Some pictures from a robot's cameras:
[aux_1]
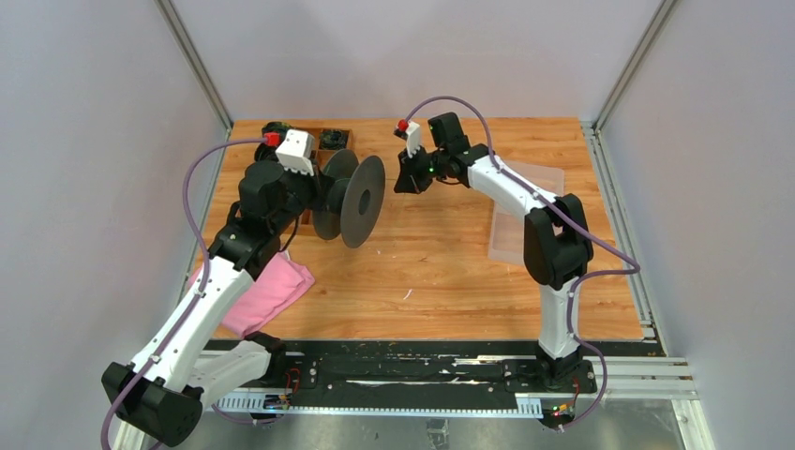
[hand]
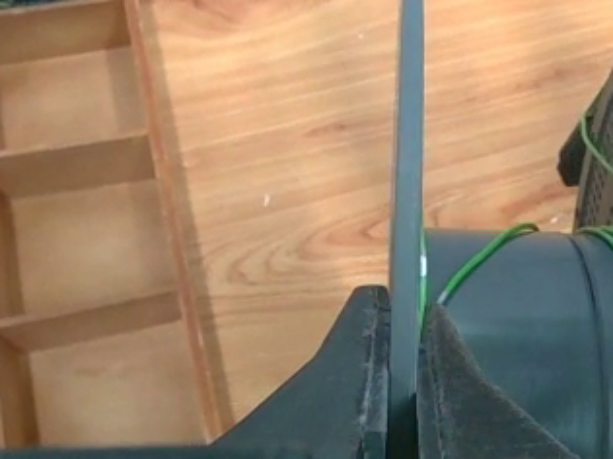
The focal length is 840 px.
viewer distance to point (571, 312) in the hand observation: 16.1 centimeters
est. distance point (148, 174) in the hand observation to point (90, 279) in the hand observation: 6.3 centimeters
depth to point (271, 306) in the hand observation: 44.5 centimeters
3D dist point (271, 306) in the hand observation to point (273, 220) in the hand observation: 4.9 centimeters
